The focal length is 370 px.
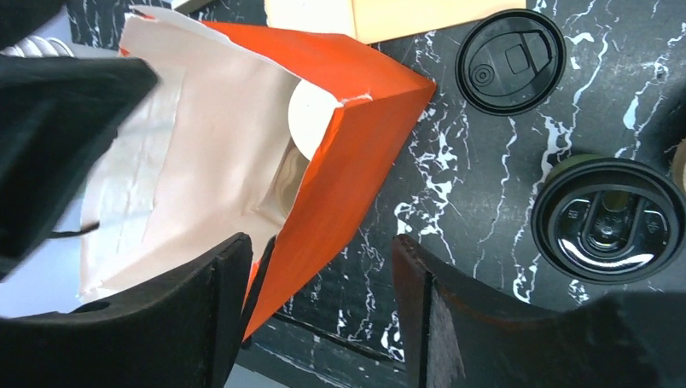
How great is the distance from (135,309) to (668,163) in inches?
15.94

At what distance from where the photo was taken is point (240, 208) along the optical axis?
382mm

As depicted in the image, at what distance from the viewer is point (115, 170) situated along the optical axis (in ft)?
0.77

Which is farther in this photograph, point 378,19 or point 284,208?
point 284,208

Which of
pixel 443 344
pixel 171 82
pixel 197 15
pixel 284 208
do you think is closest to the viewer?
pixel 443 344

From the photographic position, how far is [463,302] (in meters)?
0.08

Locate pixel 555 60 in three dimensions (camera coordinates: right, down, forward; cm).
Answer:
(17.0, -10.8, 29.8)

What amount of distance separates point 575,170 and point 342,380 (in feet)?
1.43

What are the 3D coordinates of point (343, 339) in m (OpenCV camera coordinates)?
(0.000, 0.204, 0.516)

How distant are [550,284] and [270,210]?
310 mm

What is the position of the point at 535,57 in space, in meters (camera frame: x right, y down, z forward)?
(0.158, -0.112, 0.304)

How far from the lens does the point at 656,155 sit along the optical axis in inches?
12.55

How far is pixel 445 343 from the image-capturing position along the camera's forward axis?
7.3 centimetres

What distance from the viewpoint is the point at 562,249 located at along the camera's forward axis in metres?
0.26

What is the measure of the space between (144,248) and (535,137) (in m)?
0.36

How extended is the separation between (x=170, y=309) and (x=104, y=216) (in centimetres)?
20.6

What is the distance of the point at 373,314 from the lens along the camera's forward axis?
48.2 centimetres

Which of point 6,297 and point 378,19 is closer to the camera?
point 378,19

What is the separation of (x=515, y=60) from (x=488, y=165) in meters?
0.10

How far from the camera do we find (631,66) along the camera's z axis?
1.017ft

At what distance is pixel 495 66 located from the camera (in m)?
0.32

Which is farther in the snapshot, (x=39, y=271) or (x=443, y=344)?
(x=39, y=271)

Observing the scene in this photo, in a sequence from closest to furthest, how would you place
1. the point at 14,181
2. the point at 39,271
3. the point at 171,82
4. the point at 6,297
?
the point at 14,181, the point at 171,82, the point at 6,297, the point at 39,271
